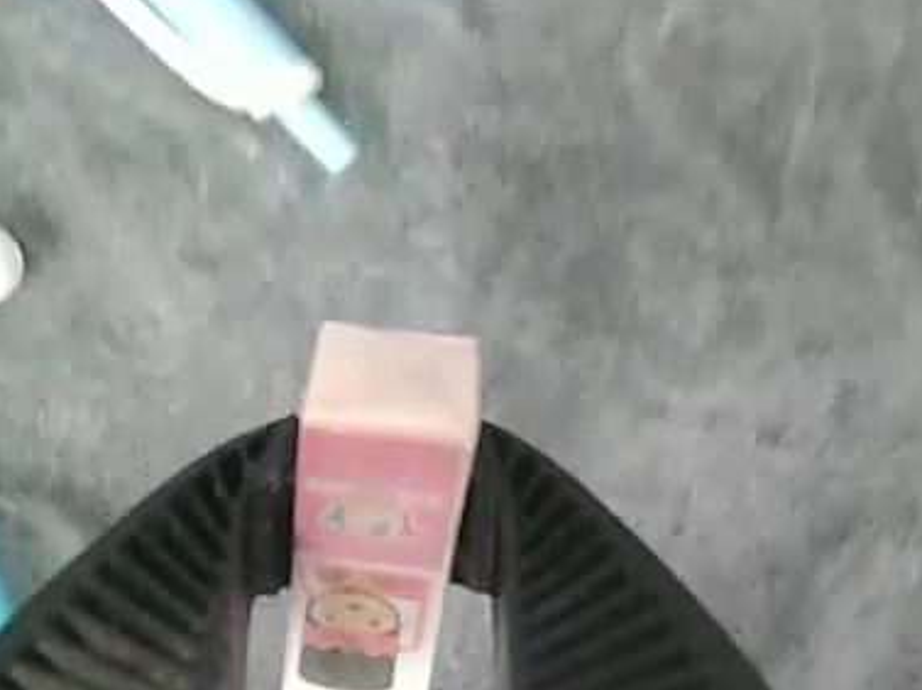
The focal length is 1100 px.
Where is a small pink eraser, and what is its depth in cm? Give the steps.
Pixel: (392, 402)
Edge pixels: (293, 560), (445, 579)
Apparent span = √((445 − 293)² + (579 − 560)²) = 153 px
Actual span ≈ 1.7 cm
Distance from the camera = focal length × actual span / apparent span = 1100 × 1.7 / 153 = 12.2 cm
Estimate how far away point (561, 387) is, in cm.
16.8
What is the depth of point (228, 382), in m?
0.166
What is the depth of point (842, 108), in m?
0.159
